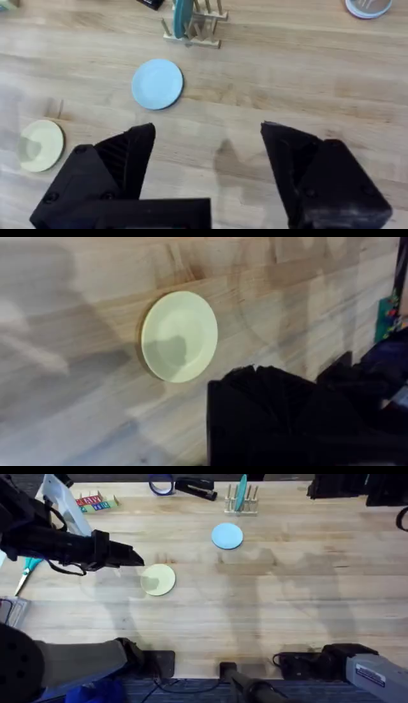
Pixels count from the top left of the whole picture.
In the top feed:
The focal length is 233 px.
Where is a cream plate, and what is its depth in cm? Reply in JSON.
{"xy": [40, 145], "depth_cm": 52.3}
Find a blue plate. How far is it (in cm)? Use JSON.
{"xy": [157, 83], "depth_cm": 50.5}
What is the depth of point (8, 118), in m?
0.55
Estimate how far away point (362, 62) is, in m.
0.45
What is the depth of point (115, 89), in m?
0.52
